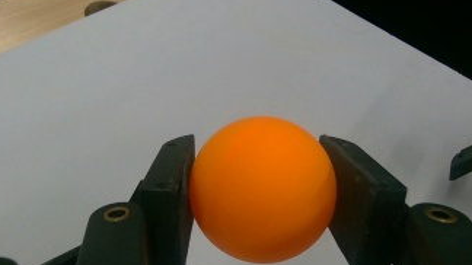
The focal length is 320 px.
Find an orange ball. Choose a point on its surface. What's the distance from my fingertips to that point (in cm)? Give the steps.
Where the fingertips would meet: at (252, 163), depth ≈ 11.2 cm
Orange ball: at (261, 175), depth ≈ 8.0 cm
Ahead = object depth - fingertip depth = 8.0 - 11.2 = -3.2 cm
Right of the fingertips ≈ -0.1 cm
Down from the fingertips ≈ 0.3 cm
Straight-line distance = √(ahead² + right² + down²) = √((-3.2)² + (-0.1)² + 0.3²) = 3.2 cm
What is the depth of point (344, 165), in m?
0.09
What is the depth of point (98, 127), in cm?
25.5
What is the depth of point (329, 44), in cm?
38.1
